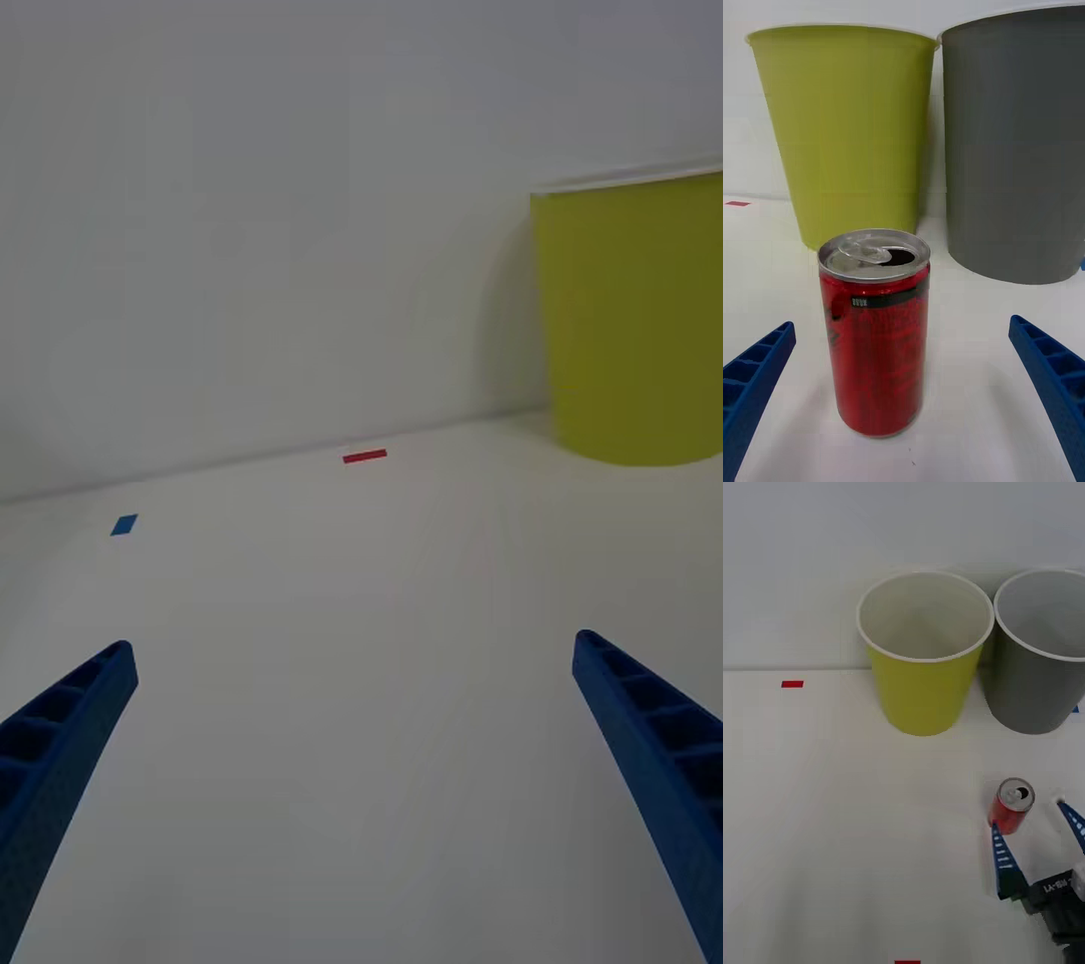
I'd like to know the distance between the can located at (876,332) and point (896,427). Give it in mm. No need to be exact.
68 mm.
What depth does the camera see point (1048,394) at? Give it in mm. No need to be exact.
104 mm.
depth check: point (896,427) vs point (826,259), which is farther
Point (896,427).
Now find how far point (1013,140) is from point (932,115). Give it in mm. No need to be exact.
212 mm.
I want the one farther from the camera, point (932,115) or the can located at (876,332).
Point (932,115).
